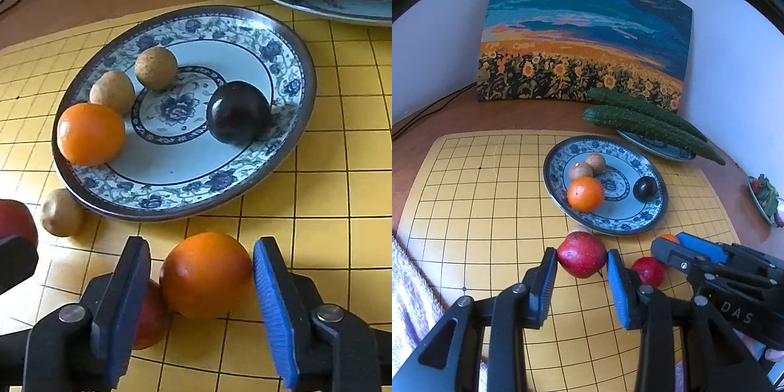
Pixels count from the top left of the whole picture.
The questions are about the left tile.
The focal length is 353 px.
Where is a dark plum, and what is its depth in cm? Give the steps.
Position in the image: (237, 111)
Endpoints: (214, 137), (260, 90)
Size in the image = √((260 - 214)² + (137 - 90)²) = 66 px
Physical size ≈ 3.0 cm
Distance = focal length × physical size / size in the image = 353 × 3.0 / 66 = 16.0 cm
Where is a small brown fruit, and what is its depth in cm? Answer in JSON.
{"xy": [61, 211], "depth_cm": 15.7}
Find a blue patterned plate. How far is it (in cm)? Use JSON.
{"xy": [259, 166], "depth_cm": 15.1}
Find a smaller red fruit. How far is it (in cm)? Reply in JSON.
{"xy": [152, 316], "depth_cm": 11.7}
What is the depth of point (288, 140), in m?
0.150
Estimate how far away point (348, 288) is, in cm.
12.4
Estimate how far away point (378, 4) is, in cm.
19.3
